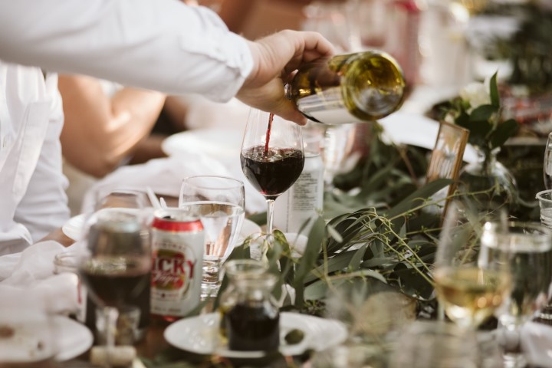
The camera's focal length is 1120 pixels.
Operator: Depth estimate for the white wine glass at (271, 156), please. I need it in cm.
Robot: 149.4 cm.
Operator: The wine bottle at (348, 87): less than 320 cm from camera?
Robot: Yes.
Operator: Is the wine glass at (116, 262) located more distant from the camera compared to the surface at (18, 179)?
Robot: No.
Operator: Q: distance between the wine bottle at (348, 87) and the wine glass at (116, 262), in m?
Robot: 0.369 m.
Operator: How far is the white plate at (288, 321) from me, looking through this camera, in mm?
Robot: 1232 mm.
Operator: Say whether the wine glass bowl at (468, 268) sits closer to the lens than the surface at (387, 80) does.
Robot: Yes.
